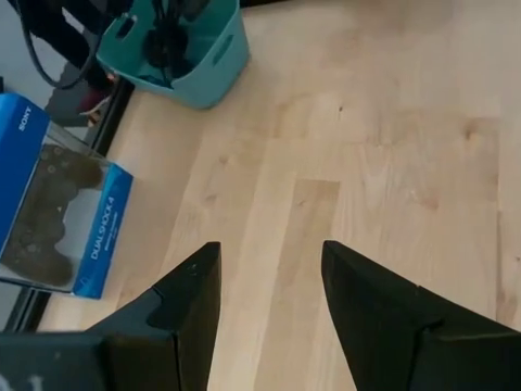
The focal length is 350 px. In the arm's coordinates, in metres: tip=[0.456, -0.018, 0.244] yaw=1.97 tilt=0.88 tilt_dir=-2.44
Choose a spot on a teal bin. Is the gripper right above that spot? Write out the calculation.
Teal bin: at (217, 53)
Where the gripper would land: (344, 338)
Error right in the picture ≈ -0.097 m
Error up in the picture ≈ 0.313 m
Picture right, in the arm's axes = (cos(yaw), sin(yaw)) = (cos(1.97), sin(1.97)) = (-0.389, 0.921)
Picture up, in the arm's axes = (-sin(yaw), cos(yaw)) = (-0.921, -0.389)
Move = error right · picture right + error up · picture up = -0.097 · (-0.389, 0.921) + 0.313 · (-0.921, -0.389) = (-0.251, -0.211) m
Goal = tip + move = (0.456, -0.018) + (-0.251, -0.211) = (0.205, -0.229) m
Distance to move = √((-0.251)² + (-0.211)²) = 0.328 m
Lined up (within 0.02 m)? 0.328 ≥ 0.02, so no
